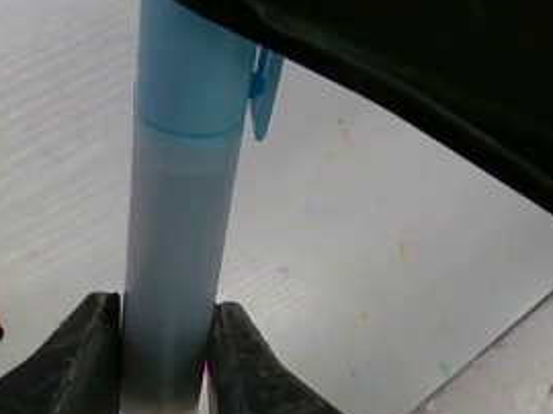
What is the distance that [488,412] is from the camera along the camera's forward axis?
1.347ft

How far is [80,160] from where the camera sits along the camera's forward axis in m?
0.299

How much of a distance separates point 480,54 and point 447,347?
1.080ft

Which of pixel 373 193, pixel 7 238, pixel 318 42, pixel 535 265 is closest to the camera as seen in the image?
pixel 318 42

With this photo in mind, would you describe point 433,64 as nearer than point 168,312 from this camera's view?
Yes

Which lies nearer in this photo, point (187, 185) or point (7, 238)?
point (187, 185)

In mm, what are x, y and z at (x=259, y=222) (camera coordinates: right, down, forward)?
(-8, 7, 342)

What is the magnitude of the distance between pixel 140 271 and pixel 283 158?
23.2cm

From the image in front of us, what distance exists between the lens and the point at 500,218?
422 mm

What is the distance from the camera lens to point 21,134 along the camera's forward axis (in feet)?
0.939

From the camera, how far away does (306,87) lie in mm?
358

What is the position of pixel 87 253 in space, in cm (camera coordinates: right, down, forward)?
(-7.2, 1.8, 29.9)

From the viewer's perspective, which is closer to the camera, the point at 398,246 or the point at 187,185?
the point at 187,185

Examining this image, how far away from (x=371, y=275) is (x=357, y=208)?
0.032 metres

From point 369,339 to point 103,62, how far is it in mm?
173

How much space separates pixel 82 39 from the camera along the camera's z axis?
11.85 inches

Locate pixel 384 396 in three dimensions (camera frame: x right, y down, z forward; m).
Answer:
(0.049, 0.088, 0.376)

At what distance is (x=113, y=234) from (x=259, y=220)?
0.066 m

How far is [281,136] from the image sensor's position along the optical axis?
350 millimetres

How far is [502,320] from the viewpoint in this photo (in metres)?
0.421

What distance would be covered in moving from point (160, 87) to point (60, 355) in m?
0.039

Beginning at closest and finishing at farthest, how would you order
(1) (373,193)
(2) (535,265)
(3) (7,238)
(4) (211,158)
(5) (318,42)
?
(5) (318,42)
(4) (211,158)
(3) (7,238)
(1) (373,193)
(2) (535,265)

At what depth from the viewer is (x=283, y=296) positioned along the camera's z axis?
0.347m
